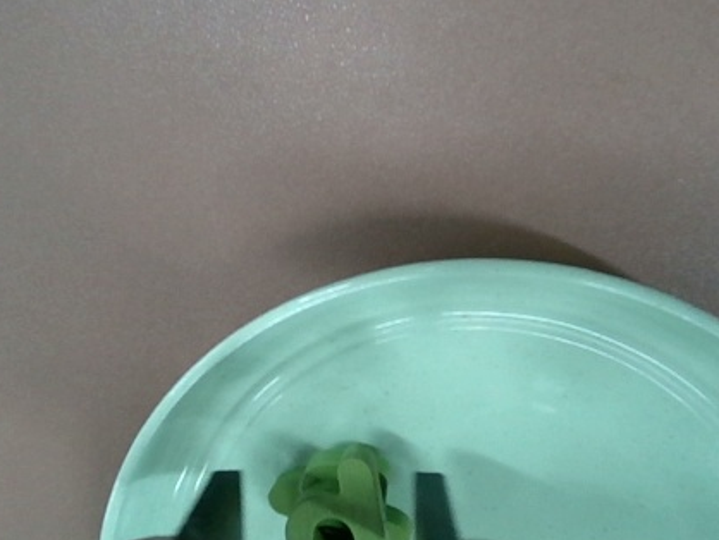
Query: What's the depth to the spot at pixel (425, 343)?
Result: 16.9 centimeters
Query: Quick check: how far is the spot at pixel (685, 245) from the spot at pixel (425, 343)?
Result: 6.8 centimeters
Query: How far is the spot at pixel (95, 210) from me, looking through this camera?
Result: 18.3 centimeters
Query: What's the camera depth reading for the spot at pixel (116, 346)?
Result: 19.0 centimeters
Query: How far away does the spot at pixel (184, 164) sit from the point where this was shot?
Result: 17.7 centimeters
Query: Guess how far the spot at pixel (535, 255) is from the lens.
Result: 16.8 centimeters
